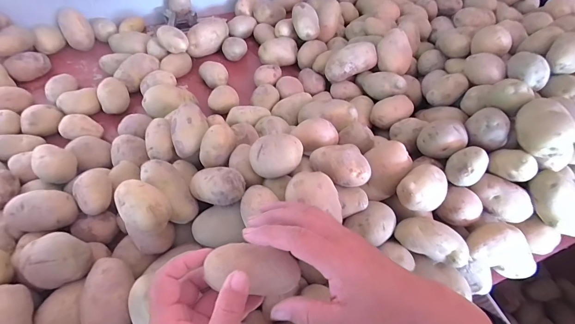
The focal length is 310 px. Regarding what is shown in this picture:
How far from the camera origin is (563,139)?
0.366 meters

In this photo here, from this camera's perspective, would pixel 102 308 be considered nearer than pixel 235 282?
No

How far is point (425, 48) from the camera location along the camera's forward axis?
0.641 metres

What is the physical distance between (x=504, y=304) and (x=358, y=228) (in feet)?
2.045

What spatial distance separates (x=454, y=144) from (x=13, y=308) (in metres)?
0.538

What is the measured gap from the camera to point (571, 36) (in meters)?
0.455

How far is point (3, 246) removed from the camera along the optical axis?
370 millimetres

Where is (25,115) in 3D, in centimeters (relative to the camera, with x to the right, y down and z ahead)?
(-42.4, -7.5, 49.9)

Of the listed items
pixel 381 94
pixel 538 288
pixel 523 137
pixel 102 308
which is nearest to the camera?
pixel 102 308

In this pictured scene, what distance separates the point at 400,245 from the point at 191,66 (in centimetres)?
52.1

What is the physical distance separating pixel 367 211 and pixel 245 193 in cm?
15.1

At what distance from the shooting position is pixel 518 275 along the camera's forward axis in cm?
41.0

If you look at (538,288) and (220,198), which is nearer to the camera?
(220,198)

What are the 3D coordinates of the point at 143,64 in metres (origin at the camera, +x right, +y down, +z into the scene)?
(-0.274, -0.186, 0.587)

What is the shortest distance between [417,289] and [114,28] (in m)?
0.740

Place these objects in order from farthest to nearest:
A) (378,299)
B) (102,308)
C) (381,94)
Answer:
1. (381,94)
2. (102,308)
3. (378,299)

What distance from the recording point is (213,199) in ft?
1.143

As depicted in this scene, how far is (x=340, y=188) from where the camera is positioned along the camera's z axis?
0.382 metres

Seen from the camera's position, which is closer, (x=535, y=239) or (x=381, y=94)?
(x=535, y=239)

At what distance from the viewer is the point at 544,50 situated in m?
0.478

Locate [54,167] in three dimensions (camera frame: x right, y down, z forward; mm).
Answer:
(-320, 7, 424)

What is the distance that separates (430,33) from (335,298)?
0.611 meters

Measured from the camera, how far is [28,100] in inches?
21.56
